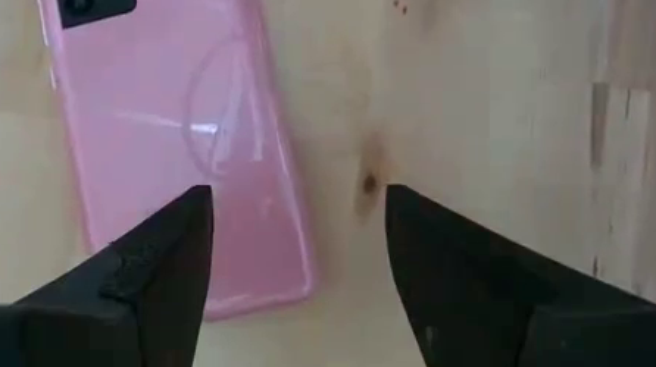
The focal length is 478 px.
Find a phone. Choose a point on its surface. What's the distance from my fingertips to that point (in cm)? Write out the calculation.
Where the fingertips would meet: at (302, 208), depth ≈ 11.0 cm
Phone: at (174, 93), depth ≈ 15.7 cm
Ahead = object depth - fingertip depth = 15.7 - 11.0 = 4.7 cm
Right of the fingertips ≈ -3.8 cm
Down from the fingertips ≈ -3.0 cm
Total distance = sqrt(ahead^2 + right^2 + down^2) = sqrt(4.7^2 + (-3.8)^2 + (-3.0)^2) = 6.7 cm
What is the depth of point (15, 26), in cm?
17.5
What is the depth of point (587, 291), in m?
0.061
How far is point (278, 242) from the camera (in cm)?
15.0
